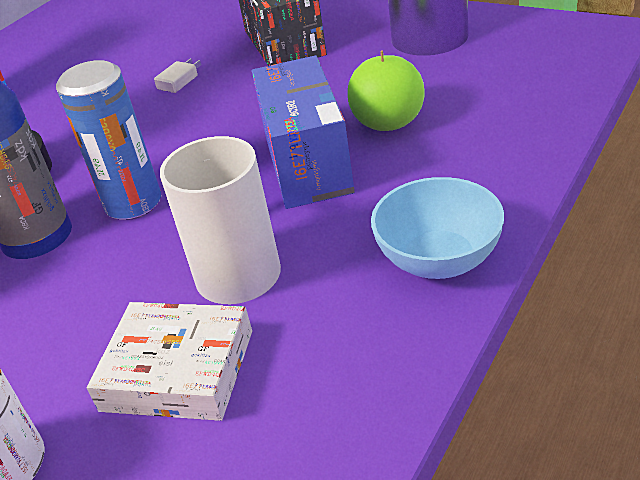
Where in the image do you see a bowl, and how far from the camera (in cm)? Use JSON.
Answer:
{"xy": [438, 226], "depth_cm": 64.3}

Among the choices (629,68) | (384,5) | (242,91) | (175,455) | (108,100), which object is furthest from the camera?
(384,5)

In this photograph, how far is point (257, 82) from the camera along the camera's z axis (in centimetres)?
72.3

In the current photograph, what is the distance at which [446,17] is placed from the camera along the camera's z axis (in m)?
0.85

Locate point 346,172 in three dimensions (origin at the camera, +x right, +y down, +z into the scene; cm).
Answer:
(2.3, -5.7, 68.6)

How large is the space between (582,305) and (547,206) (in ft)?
4.14

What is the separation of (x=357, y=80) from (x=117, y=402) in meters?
0.36

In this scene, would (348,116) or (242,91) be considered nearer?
(348,116)

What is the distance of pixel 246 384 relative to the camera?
55.3 centimetres

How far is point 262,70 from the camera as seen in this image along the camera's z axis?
0.74m

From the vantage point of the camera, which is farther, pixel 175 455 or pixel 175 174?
pixel 175 174

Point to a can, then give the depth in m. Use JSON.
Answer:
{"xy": [109, 138], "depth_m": 0.661}

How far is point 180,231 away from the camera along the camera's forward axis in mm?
588

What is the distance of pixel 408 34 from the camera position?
86.6 cm

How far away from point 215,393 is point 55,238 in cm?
26.2

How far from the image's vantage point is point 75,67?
2.174 ft

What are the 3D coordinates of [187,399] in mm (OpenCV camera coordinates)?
(-86, 103, 523)

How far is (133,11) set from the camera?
1.08 meters

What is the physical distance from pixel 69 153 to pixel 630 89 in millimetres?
568
